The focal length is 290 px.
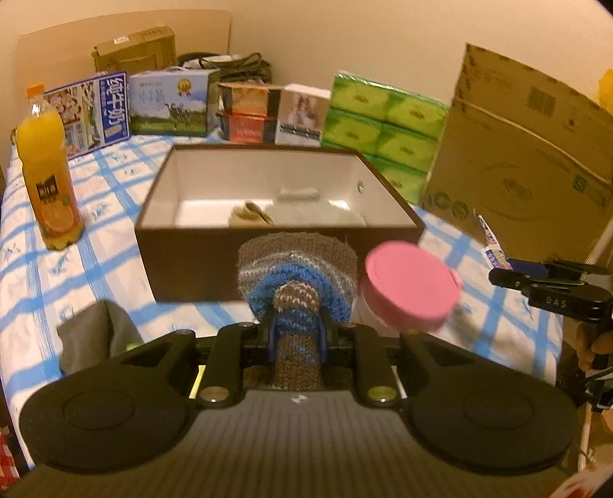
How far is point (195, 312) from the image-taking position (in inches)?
12.98

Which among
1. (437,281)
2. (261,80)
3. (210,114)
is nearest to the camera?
(437,281)

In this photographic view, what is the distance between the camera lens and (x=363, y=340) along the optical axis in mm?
86

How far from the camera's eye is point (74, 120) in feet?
1.848

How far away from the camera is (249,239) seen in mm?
286

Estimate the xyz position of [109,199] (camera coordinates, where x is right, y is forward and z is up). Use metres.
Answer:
(-0.388, 0.489, 0.088)

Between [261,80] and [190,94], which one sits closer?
[190,94]

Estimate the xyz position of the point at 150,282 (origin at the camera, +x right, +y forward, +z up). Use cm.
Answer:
(-17.4, 30.3, -4.7)

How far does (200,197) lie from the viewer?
0.512 m

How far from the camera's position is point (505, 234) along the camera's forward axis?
1.615ft

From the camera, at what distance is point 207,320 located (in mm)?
324

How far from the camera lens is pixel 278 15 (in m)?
1.213

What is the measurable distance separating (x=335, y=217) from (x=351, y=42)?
1.040 metres

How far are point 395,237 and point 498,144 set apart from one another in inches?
13.74

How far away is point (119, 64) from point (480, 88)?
1.414 m

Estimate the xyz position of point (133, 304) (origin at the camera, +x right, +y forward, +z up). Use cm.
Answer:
(-21.3, 31.7, -8.0)

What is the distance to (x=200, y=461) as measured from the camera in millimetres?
37

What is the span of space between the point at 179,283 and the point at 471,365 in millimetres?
313

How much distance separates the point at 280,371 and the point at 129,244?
1.329 feet

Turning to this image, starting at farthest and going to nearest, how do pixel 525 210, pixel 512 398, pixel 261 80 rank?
1. pixel 261 80
2. pixel 525 210
3. pixel 512 398

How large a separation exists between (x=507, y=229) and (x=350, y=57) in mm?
1041

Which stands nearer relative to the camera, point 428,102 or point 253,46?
point 428,102
